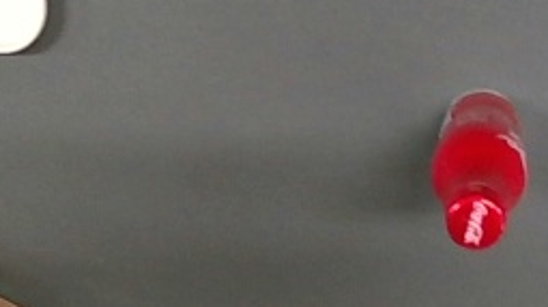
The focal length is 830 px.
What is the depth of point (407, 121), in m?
0.568
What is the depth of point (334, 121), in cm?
57.6
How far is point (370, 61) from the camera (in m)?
0.560
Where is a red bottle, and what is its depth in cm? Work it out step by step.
Position in the image: (480, 157)
Opposite edges: (433, 169), (525, 169)
Size in the image = 525 − 433 = 92 px
Real size ≈ 4.8 cm
Distance from the camera = focal length × real size ÷ size in the image = 830 × 4.8 ÷ 92 = 43.3 cm
